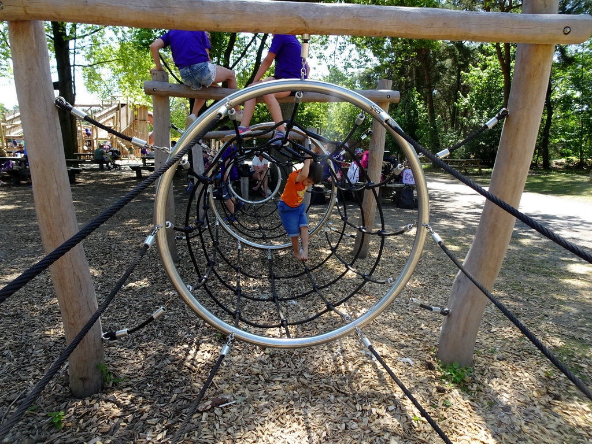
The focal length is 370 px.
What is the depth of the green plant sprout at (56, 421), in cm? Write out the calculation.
Opposite edges: (61, 410), (61, 429)
Actual span ≈ 8.7 cm
Span in pixels = 429 − 410 = 19 px
Distance = focal length × actual span / span in pixels = 370 × 8.7 / 19 = 169.4 cm
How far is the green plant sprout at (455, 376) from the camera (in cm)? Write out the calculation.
Opposite edges: (437, 363), (471, 375)
Actual span ≈ 20.4 cm
Span in pixels = √((471 − 437)² + (375 − 363)²) = 36 px
Distance = focal length × actual span / span in pixels = 370 × 20.4 / 36 = 209.7 cm
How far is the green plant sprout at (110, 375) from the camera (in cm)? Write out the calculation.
Opposite edges: (98, 364), (120, 382)
Actual span ≈ 15.1 cm
Span in pixels = √((120 − 98)² + (382 − 364)²) = 28 px
Distance = focal length × actual span / span in pixels = 370 × 15.1 / 28 = 199.5 cm
